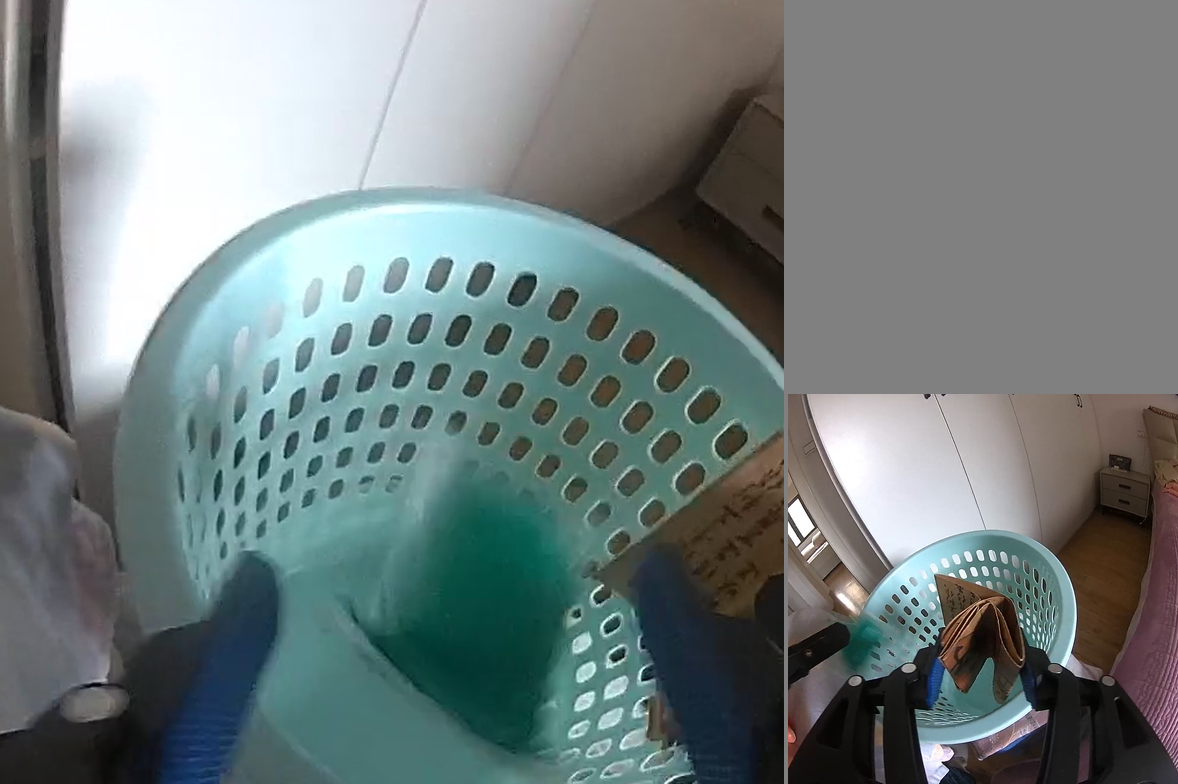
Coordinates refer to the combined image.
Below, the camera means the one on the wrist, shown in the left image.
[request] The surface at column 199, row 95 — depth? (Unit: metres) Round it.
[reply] Roughly 0.45 metres from the viewpoint.
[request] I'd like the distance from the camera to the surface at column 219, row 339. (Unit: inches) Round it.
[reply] Somewhere near 8 inches.
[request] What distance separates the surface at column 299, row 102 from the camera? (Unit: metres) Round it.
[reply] I'd say 0.55 metres.
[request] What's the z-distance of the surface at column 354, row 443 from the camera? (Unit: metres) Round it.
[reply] The surface at column 354, row 443 sits about 0.33 metres away.
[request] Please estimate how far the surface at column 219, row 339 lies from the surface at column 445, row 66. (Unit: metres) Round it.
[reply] Just about 0.57 metres.
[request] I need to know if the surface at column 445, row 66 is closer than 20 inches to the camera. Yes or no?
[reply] No
